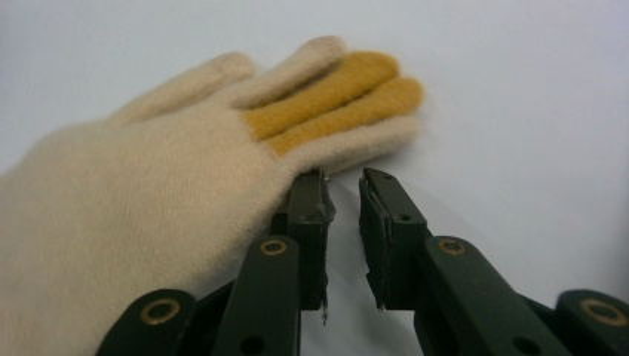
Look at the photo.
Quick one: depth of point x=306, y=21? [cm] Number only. 16.7
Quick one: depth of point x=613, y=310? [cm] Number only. 5.4
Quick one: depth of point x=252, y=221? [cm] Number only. 9.1
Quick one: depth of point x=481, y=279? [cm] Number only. 5.8
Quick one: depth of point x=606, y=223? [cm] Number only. 11.0
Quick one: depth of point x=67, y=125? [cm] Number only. 14.3
